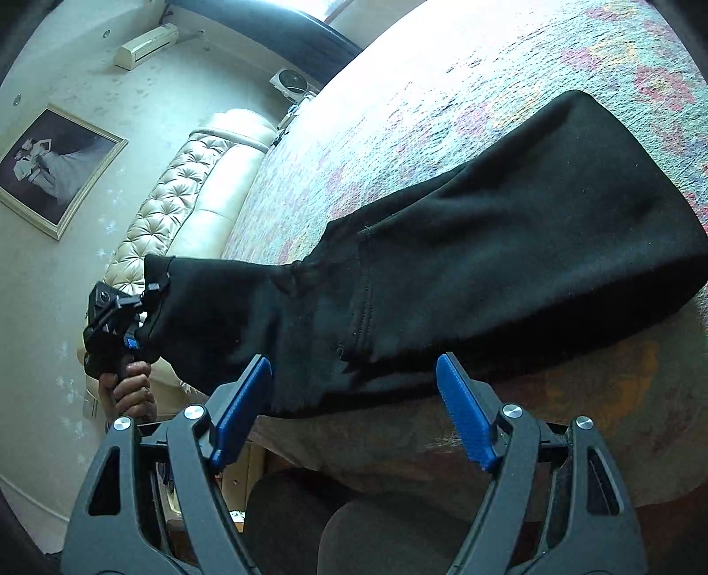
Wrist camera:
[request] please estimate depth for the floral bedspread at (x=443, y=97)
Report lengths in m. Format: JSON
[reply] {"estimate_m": 0.313}
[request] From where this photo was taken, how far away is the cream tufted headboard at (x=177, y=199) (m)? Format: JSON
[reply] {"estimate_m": 1.259}
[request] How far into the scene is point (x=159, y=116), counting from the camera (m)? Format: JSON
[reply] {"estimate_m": 1.434}
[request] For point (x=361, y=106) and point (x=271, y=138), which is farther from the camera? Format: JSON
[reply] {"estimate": "point (x=271, y=138)"}
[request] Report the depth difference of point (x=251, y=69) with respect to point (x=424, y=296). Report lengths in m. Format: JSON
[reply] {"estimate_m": 1.918}
